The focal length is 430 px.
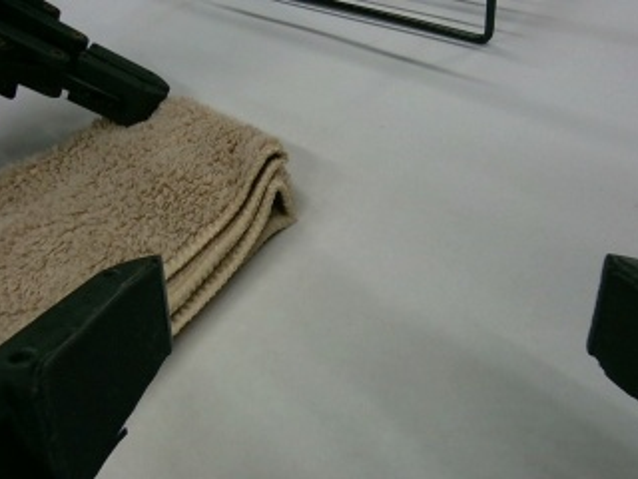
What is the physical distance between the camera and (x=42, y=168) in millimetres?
209

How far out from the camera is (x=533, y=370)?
0.396 feet

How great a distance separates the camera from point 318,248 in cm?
16.4

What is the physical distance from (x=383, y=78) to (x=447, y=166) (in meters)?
0.068

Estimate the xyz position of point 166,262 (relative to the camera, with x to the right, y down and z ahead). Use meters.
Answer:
(-0.054, 0.008, 0.157)

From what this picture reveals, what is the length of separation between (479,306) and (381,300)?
0.031m

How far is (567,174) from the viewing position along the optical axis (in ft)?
0.510

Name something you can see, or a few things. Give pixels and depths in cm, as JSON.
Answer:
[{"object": "towel", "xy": [104, 210], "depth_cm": 18.0}]

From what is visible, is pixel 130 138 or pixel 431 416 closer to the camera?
pixel 431 416

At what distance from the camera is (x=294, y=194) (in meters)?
0.183

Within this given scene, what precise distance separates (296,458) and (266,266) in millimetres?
68

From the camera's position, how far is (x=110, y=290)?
0.248 ft

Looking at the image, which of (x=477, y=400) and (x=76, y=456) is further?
(x=477, y=400)

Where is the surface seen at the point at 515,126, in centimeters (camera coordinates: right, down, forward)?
(8.1, -4.7, 17.5)

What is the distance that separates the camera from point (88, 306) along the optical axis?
71mm

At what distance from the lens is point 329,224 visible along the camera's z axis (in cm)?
16.9

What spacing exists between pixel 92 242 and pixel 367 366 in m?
0.116
